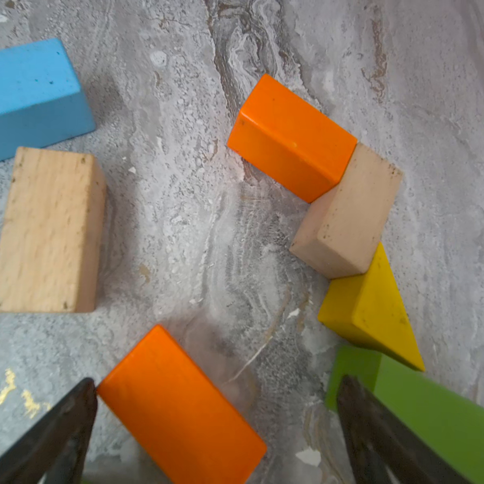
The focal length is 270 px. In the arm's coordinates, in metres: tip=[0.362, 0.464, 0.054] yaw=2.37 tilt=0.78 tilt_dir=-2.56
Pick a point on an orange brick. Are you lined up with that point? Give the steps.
Orange brick: at (179, 410)
Going straight down, the gripper lands at: (218, 389)
Offset right in the image: about -0.014 m
Offset up in the image: about -0.007 m
Image right, in the arm's axes = (cos(yaw), sin(yaw)) = (cos(2.37), sin(2.37)) = (-0.717, 0.697)
Image up, in the arm's axes = (-sin(yaw), cos(yaw)) = (-0.697, -0.717)
Move = offset right * image right + offset up * image up = -0.014 * (-0.717, 0.697) + (-0.007) * (-0.697, -0.717) = (0.015, -0.005) m
Target = tip + move = (0.362, 0.464) + (0.015, -0.005) = (0.377, 0.459) m
Distance to move = sqrt(0.015^2 + (-0.005)^2) = 0.016 m
Lined up (within 0.02 m)? 0.016 < 0.02, so yes
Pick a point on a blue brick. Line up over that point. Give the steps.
Blue brick: at (2, 98)
Going straight down, the gripper lands at: (218, 389)
Offset right in the image: about -0.091 m
Offset up in the image: about 0.102 m
Image right, in the arm's axes = (cos(yaw), sin(yaw)) = (cos(2.37), sin(2.37)) = (-0.717, 0.697)
Image up, in the arm's axes = (-sin(yaw), cos(yaw)) = (-0.697, -0.717)
Move = offset right * image right + offset up * image up = -0.091 * (-0.717, 0.697) + 0.102 * (-0.697, -0.717) = (-0.006, -0.137) m
Target = tip + move = (0.362, 0.464) + (-0.006, -0.137) = (0.356, 0.327) m
Distance to move = sqrt((-0.006)^2 + (-0.137)^2) = 0.137 m
Lined up already (within 0.02 m)? 0.137 >= 0.02, so no
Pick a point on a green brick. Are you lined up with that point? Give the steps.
Green brick: at (435, 410)
Going straight down, the gripper lands at: (218, 389)
Offset right in the image: about 0.095 m
Offset up in the image: about -0.012 m
Image right, in the arm's axes = (cos(yaw), sin(yaw)) = (cos(2.37), sin(2.37)) = (-0.717, 0.697)
Image up, in the arm's axes = (-sin(yaw), cos(yaw)) = (-0.697, -0.717)
Move = offset right * image right + offset up * image up = 0.095 * (-0.717, 0.697) + (-0.012) * (-0.697, -0.717) = (-0.060, 0.075) m
Target = tip + move = (0.362, 0.464) + (-0.060, 0.075) = (0.302, 0.539) m
Distance to move = sqrt((-0.060)^2 + 0.075^2) = 0.096 m
Lined up (within 0.02 m)? 0.096 >= 0.02, so no
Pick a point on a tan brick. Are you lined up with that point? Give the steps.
Tan brick: at (49, 230)
Going straight down, the gripper lands at: (218, 389)
Offset right in the image: about -0.066 m
Offset up in the image: about 0.052 m
Image right, in the arm's axes = (cos(yaw), sin(yaw)) = (cos(2.37), sin(2.37)) = (-0.717, 0.697)
Image up, in the arm's axes = (-sin(yaw), cos(yaw)) = (-0.697, -0.717)
Move = offset right * image right + offset up * image up = -0.066 * (-0.717, 0.697) + 0.052 * (-0.697, -0.717) = (0.011, -0.083) m
Target = tip + move = (0.362, 0.464) + (0.011, -0.083) = (0.373, 0.381) m
Distance to move = sqrt(0.011^2 + (-0.083)^2) = 0.084 m
Lined up (within 0.02 m)? 0.084 >= 0.02, so no
